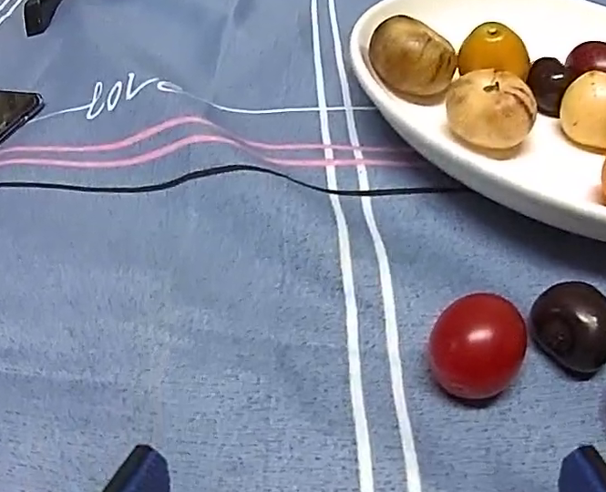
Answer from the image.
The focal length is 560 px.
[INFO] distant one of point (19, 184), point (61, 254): point (19, 184)
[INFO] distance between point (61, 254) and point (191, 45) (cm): 19
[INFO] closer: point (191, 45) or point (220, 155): point (220, 155)
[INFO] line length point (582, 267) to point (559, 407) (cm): 7
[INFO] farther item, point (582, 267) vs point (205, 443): point (582, 267)
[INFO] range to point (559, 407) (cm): 16
